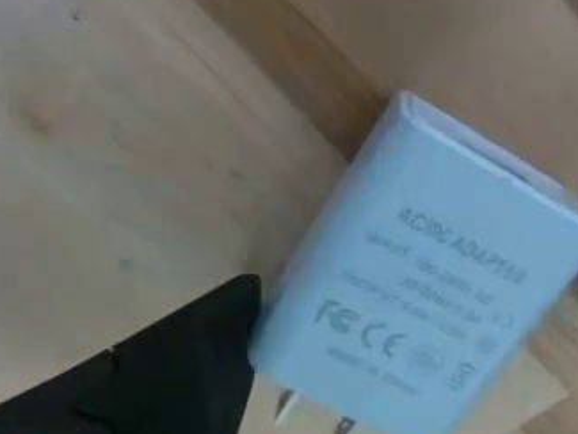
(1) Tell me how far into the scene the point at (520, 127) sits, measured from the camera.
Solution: Roughly 0.095 m
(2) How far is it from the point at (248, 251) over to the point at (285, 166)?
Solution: Roughly 0.019 m
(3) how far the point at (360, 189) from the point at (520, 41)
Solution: Roughly 0.037 m
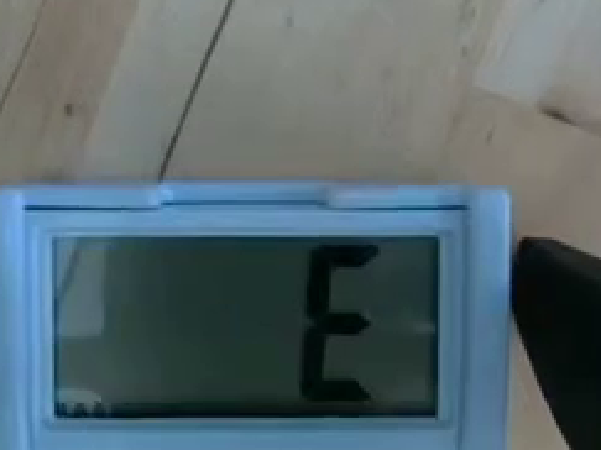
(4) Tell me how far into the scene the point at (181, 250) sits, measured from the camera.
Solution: Roughly 0.092 m
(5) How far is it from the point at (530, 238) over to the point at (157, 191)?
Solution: Roughly 0.050 m
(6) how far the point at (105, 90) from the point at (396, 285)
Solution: Roughly 0.043 m
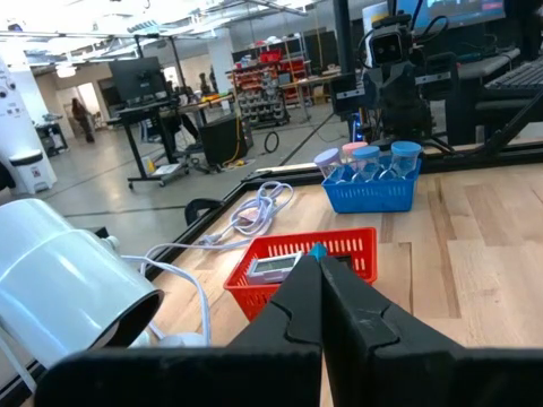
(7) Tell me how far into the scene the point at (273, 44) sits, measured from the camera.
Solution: Roughly 4.971 m
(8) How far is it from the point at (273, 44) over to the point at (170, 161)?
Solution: Roughly 2.098 m
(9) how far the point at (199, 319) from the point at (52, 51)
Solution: Roughly 5.770 m
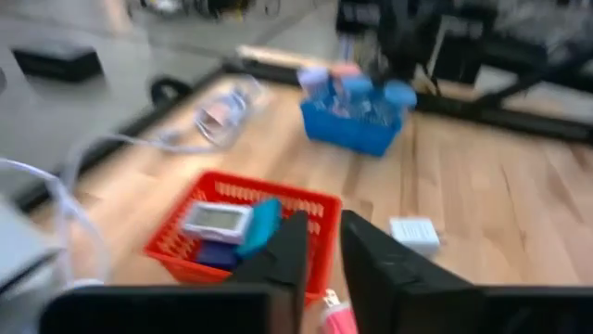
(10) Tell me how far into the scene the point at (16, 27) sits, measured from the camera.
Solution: Roughly 3.101 m
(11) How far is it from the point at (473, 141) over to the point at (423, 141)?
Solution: Roughly 0.091 m
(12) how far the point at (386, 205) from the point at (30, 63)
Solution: Roughly 3.157 m
